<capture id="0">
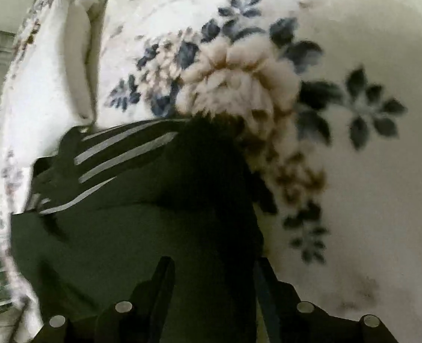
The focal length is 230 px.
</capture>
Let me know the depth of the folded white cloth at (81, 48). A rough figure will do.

9 inches.

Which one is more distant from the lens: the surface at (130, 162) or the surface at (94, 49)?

The surface at (94, 49).

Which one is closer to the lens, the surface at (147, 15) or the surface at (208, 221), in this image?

The surface at (208, 221).

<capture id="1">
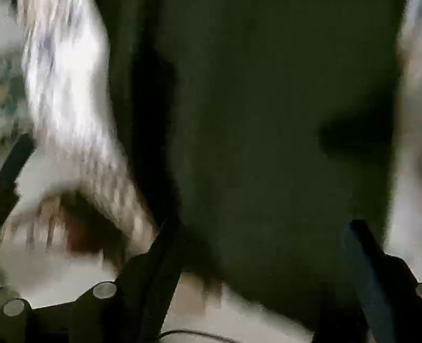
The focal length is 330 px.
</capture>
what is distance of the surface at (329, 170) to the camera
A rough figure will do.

6 inches.

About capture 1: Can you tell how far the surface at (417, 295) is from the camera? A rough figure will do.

3 inches.

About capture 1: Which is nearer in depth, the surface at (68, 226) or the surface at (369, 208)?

The surface at (369, 208).

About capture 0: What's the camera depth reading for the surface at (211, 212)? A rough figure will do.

6 inches.

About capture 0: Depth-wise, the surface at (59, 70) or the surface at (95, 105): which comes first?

The surface at (59, 70).

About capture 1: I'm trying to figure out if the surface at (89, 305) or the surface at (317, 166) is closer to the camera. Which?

The surface at (89, 305).

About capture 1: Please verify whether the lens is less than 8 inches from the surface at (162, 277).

Yes.

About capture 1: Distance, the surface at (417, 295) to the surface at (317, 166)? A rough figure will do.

3 inches.

